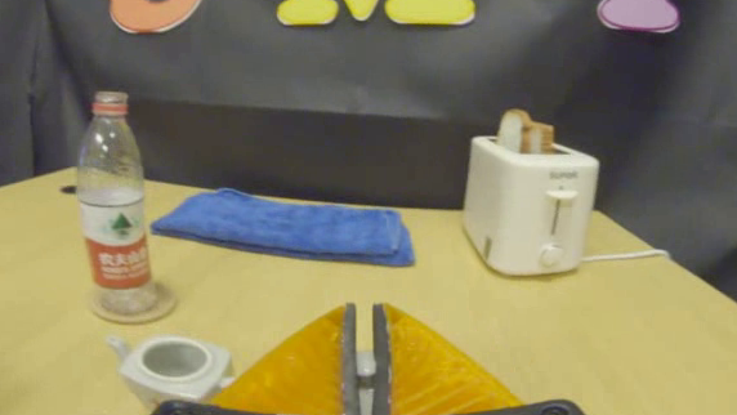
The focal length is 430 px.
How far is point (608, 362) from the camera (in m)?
0.277
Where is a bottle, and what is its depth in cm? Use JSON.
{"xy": [111, 161], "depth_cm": 28.9}
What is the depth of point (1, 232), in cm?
45.1
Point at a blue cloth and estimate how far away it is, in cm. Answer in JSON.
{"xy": [311, 232], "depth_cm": 53.6}
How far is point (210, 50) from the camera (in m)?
0.752
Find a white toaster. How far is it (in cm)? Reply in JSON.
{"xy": [528, 193], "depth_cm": 44.4}
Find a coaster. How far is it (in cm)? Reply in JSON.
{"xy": [156, 312], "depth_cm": 33.6}
